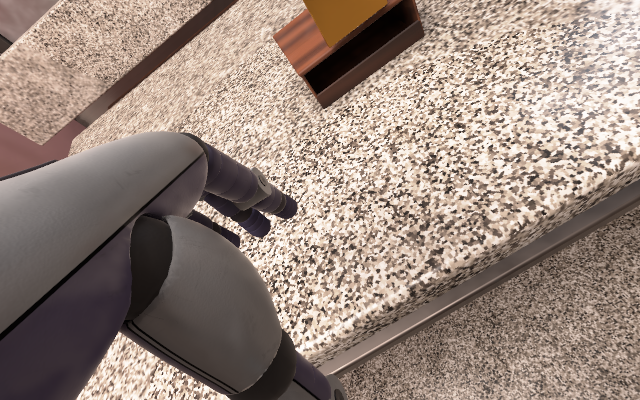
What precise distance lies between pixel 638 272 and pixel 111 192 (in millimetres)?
1165

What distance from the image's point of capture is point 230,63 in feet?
2.51

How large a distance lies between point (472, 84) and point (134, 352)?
55.5cm

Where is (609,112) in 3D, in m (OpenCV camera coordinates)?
(0.266, -0.080, 0.307)

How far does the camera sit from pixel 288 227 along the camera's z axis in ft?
1.40

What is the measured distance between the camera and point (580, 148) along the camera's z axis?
303mm

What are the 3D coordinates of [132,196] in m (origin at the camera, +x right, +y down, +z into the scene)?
(-0.043, -0.001, 0.077)

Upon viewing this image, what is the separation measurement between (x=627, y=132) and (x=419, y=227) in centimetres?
19.4

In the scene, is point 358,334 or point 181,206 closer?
point 181,206

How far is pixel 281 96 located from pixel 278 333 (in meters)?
0.54

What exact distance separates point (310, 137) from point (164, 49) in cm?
164.4

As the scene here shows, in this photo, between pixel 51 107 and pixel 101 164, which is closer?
pixel 101 164

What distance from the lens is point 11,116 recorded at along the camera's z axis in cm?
109.1

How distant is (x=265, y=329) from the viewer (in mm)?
92

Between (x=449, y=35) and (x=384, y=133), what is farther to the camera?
(x=449, y=35)

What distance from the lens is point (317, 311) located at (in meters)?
0.35

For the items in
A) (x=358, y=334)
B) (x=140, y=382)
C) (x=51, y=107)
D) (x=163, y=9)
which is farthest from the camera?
(x=51, y=107)

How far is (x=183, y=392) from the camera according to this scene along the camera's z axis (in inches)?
14.97

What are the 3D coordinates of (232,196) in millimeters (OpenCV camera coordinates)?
(-42, -2, 160)

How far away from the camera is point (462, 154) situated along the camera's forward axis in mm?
359

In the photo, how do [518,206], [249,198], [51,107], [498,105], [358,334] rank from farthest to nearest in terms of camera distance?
[51,107]
[498,105]
[358,334]
[518,206]
[249,198]

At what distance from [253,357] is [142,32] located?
1.25 m

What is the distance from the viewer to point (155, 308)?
7.3 centimetres
